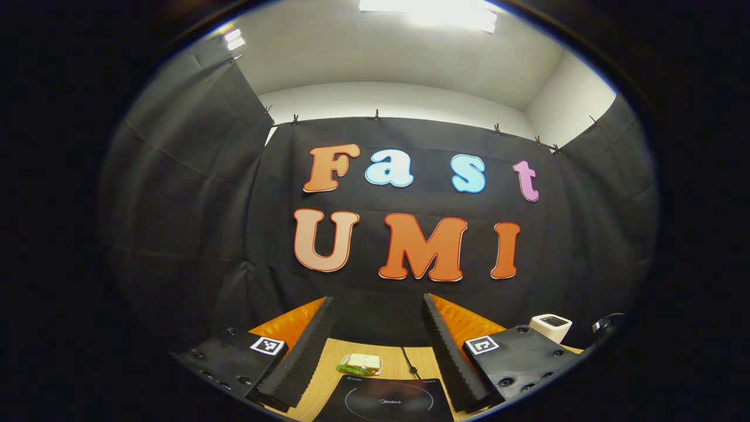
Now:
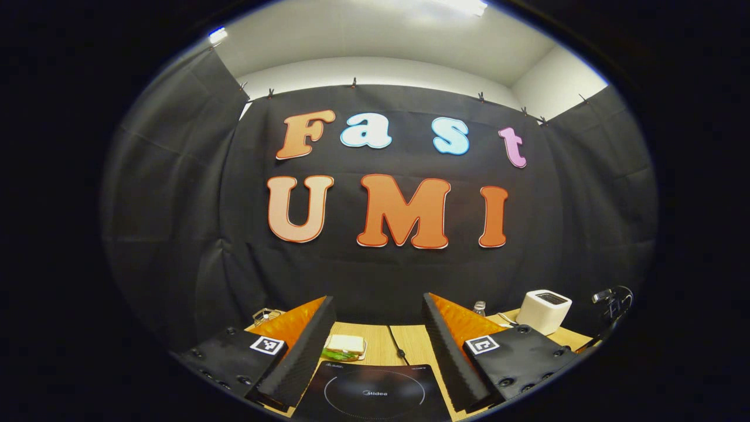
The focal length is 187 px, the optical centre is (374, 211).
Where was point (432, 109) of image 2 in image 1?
[451, 145]
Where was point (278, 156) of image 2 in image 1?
[305, 188]
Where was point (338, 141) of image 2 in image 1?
[363, 178]
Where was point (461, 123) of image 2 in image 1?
[478, 160]
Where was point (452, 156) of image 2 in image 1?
[469, 194]
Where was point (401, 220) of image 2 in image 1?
[420, 256]
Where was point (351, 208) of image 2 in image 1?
[375, 244]
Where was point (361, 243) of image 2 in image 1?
[382, 275]
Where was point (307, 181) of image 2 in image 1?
[333, 216]
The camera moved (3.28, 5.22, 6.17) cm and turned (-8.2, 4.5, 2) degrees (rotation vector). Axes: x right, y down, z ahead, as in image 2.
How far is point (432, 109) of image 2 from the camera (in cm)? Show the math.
Match in image 1: (451, 145)
Lens distortion: too large to triangulate
Depth by eye ≈ 78.4 cm
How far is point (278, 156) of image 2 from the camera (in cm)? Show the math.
Match in image 1: (305, 188)
Lens distortion: too large to triangulate
Depth by eye ≈ 75.3 cm
